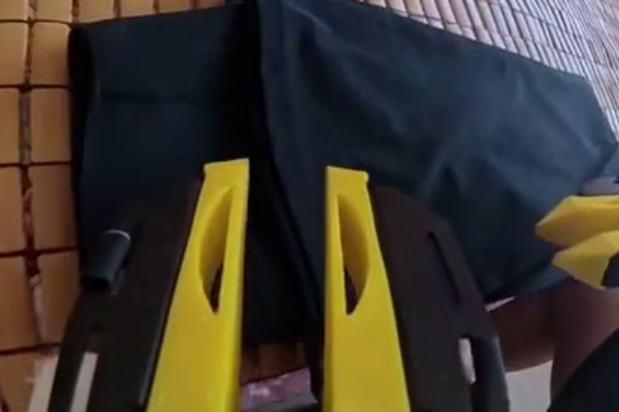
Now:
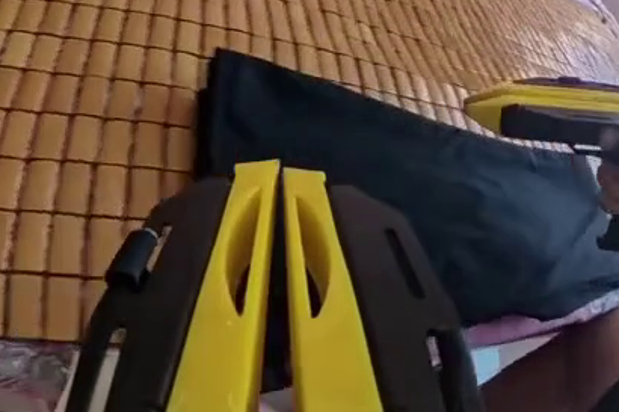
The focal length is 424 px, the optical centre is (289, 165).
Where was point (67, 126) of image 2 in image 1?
out of view
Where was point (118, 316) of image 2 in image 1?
on the gripper
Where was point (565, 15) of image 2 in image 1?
out of view
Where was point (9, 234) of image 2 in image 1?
out of view
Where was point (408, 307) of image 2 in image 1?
on the gripper
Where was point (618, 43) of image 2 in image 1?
out of view
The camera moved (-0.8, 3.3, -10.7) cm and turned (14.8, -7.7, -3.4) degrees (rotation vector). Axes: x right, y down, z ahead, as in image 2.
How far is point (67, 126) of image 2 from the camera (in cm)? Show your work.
Match in image 1: out of view, so can't triangulate
Depth ≈ 27.0 cm
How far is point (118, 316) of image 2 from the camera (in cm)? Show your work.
Match in image 1: it moves with the camera, so can't triangulate
Depth ≈ 7.5 cm
